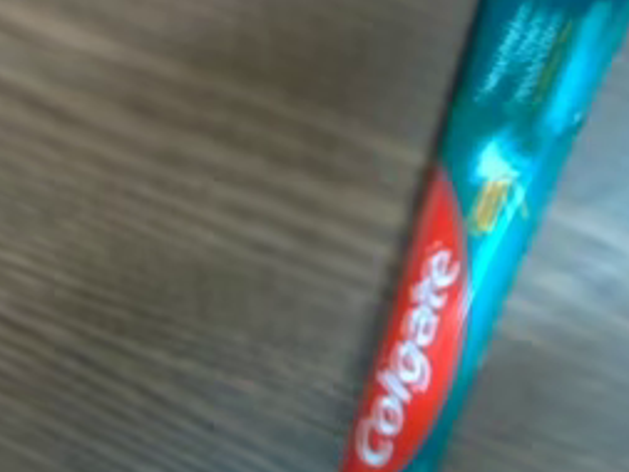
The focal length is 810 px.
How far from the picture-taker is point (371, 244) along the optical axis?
0.631 feet

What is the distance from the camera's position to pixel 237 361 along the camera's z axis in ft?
0.650

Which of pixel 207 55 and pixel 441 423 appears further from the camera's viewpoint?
pixel 207 55

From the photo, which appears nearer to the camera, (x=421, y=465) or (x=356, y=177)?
(x=421, y=465)

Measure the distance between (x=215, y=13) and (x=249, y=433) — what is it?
101 millimetres

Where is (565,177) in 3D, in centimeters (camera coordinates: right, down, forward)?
(5.8, -1.3, 18.5)

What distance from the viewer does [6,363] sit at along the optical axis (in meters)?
0.207

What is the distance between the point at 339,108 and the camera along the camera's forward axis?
0.633 ft

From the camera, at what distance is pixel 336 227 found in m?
0.194

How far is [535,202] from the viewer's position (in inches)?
6.72

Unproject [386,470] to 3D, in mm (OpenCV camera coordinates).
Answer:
(16, 51, 170)

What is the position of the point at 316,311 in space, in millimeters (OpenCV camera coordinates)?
(1, 18, 195)

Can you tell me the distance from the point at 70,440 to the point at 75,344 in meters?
0.025

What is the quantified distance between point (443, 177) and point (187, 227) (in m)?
0.064

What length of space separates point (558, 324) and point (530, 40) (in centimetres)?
6.4

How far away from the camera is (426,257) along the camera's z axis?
17.3cm

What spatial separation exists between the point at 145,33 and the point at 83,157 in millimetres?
33

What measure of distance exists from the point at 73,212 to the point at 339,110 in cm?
7.0

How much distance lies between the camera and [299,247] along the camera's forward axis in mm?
195

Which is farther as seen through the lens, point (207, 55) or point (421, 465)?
point (207, 55)

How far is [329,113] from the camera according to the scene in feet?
0.634
